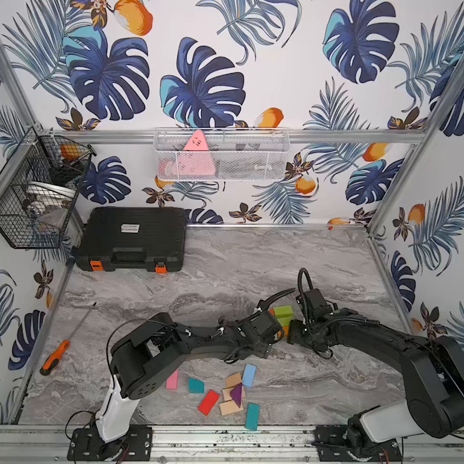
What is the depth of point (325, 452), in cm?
74.7
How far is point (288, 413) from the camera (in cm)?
81.2
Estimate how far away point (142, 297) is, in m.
1.03
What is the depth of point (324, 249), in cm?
117.1
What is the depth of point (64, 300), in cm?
102.8
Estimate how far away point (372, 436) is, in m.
0.63
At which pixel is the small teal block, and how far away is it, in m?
(196, 386), 0.857 m
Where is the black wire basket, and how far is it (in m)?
(46, 172), 0.958 m
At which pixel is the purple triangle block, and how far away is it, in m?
(236, 392), 0.809 m
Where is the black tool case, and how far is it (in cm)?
(121, 239), 111.8 cm
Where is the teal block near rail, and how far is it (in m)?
(251, 421), 0.795 m
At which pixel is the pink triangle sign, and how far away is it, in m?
(196, 160), 0.882 m
